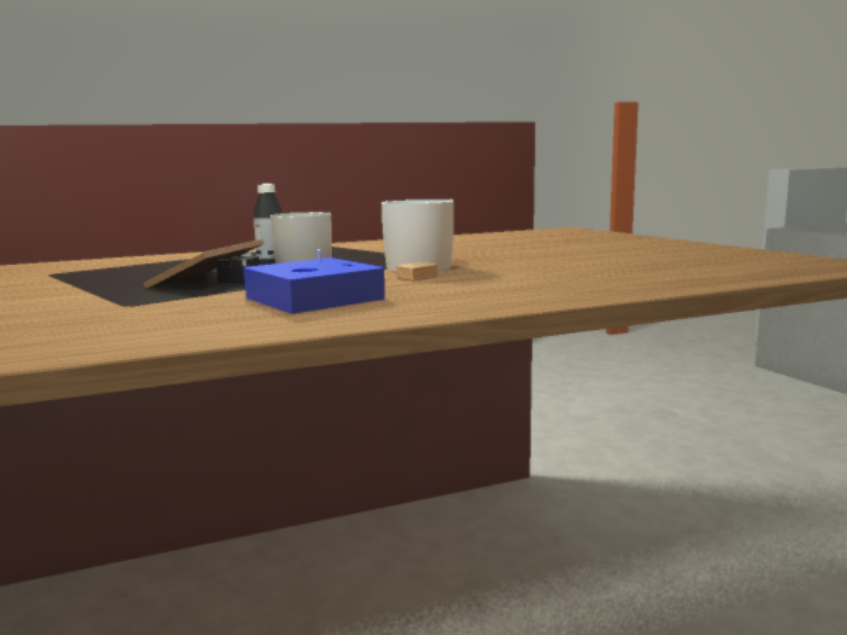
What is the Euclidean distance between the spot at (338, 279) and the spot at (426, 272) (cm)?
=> 22.8
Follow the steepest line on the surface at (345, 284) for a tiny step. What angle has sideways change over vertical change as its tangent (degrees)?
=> 0
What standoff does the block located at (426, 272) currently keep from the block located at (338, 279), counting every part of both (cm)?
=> 10.7
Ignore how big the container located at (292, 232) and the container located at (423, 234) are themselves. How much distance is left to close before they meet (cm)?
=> 9.0
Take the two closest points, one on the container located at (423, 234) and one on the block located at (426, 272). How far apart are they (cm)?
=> 2.3
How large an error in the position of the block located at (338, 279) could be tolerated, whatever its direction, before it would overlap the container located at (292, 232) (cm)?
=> 14.9
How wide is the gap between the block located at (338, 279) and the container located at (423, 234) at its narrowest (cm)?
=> 15.2
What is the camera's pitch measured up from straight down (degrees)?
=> 78
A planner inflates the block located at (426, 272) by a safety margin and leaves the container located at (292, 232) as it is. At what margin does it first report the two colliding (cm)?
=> 16.2
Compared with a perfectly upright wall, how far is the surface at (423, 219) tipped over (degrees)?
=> 1
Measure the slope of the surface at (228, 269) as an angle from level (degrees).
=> 90
